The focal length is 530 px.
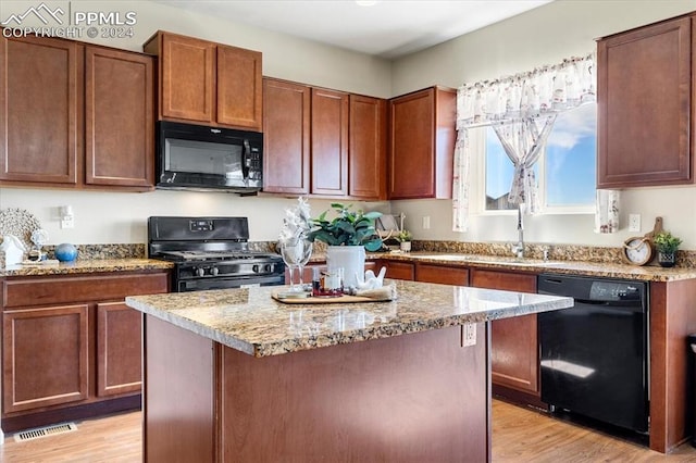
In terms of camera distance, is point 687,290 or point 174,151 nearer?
point 687,290

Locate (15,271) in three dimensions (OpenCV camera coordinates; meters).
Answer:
(-1.78, 0.21, 2.85)

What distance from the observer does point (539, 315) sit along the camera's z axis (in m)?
3.19

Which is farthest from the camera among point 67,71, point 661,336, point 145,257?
point 145,257

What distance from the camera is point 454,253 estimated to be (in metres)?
4.42

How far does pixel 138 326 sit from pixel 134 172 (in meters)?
1.00

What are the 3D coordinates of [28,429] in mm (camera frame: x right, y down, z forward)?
(-1781, 1108, 2979)

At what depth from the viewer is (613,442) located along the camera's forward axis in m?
2.82

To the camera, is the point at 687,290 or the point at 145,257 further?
the point at 145,257

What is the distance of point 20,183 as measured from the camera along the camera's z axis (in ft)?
10.3

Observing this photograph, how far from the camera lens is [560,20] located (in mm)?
3738

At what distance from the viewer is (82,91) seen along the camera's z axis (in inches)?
129

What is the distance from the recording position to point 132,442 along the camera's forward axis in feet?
9.29

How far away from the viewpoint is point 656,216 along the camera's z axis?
3207mm

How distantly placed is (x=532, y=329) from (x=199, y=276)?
2.09 meters

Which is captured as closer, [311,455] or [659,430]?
[311,455]

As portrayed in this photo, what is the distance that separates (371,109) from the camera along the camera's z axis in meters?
4.69

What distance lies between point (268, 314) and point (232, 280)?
77.3 inches

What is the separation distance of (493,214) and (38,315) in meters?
3.22

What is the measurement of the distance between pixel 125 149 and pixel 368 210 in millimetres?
2354

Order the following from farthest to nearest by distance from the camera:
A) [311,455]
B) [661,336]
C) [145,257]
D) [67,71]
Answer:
1. [145,257]
2. [67,71]
3. [661,336]
4. [311,455]

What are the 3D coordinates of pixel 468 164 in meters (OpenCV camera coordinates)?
(0.99, -0.55, 4.38)

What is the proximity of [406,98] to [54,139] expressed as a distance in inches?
106
